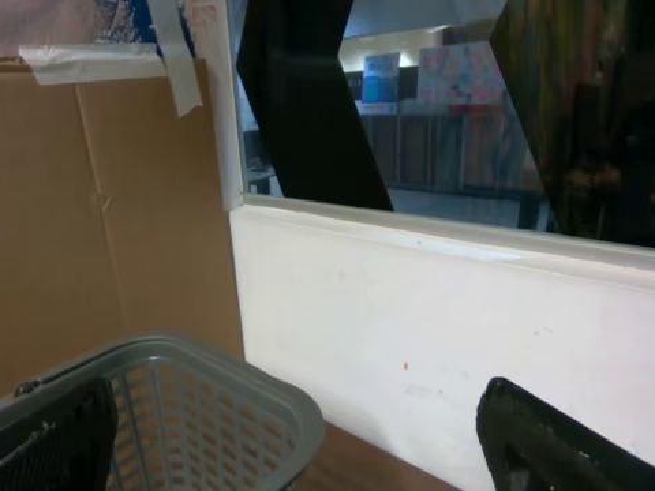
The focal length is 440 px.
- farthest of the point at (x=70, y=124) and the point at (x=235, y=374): The point at (x=70, y=124)
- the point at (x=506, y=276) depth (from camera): 52.9 cm
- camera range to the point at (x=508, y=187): 52.9 cm
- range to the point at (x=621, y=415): 49.7 cm
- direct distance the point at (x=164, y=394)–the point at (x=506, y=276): 43.2 cm
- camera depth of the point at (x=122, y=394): 50.7 cm
